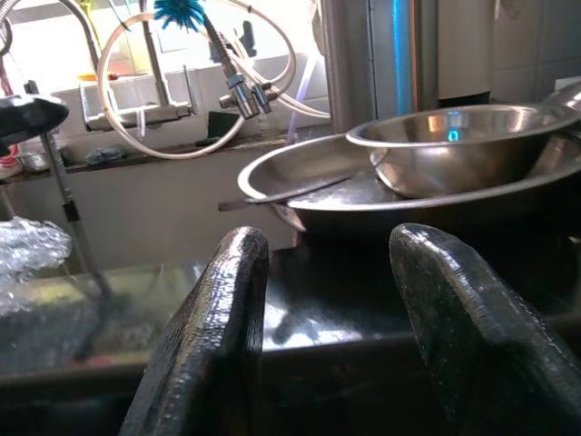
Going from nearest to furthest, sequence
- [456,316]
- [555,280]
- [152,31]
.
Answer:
[456,316]
[555,280]
[152,31]

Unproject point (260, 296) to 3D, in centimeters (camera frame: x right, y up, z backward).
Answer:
(-0.6, -2.0, -8.7)

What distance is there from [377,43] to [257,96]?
17.2 centimetres

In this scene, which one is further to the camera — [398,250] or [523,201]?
[523,201]

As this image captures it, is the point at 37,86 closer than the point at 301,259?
No

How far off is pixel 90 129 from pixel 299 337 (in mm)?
621

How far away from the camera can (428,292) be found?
7.8cm

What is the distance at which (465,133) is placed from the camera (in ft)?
0.81

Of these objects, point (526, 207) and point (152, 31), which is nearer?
point (526, 207)

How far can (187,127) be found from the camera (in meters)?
0.64

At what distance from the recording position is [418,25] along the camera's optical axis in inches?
12.90

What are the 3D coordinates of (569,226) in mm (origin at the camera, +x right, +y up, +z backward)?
(142, -6, -180)

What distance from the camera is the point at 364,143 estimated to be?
0.693ft

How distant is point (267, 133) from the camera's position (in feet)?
2.00

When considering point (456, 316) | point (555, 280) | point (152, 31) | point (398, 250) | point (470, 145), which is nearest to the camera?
point (456, 316)

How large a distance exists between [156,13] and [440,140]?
362 millimetres

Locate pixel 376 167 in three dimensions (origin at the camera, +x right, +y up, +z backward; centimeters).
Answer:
(5.5, 2.9, -22.5)

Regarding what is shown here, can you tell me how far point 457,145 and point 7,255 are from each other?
0.761 feet

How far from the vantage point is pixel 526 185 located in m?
0.15

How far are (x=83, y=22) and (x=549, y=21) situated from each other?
74.2 centimetres

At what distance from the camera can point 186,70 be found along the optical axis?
23.64 inches

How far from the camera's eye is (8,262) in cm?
17.9

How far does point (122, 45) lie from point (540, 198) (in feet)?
2.11
